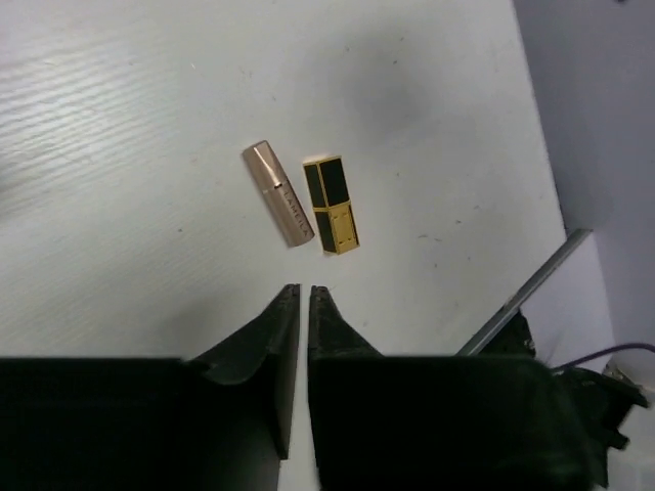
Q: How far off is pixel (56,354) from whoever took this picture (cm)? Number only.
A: 24.0
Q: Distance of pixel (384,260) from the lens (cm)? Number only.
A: 37.4
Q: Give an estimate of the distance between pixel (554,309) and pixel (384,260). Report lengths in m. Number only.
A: 0.308
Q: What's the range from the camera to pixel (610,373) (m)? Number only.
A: 0.643
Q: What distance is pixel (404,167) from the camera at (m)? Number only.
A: 0.377
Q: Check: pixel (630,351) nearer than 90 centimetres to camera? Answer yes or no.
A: yes
